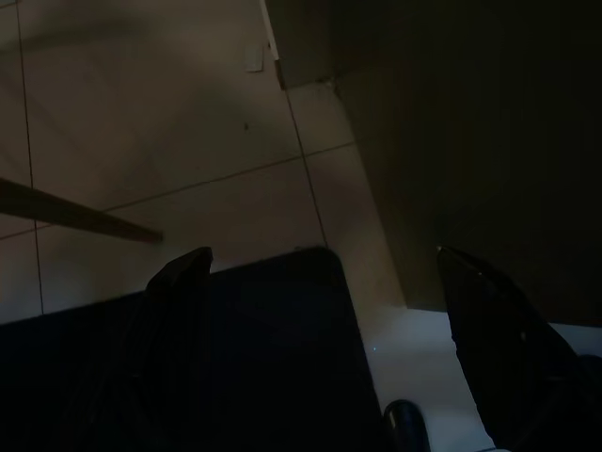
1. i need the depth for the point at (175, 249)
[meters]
Approximately 0.714 meters.
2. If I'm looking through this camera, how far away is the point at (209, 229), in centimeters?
That's 71.7 centimeters.
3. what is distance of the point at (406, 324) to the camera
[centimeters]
It's about 65.5 centimeters away.
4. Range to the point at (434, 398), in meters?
0.625 meters, roughly.
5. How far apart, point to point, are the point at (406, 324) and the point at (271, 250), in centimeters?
26.9 centimeters
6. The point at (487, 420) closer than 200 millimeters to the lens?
yes
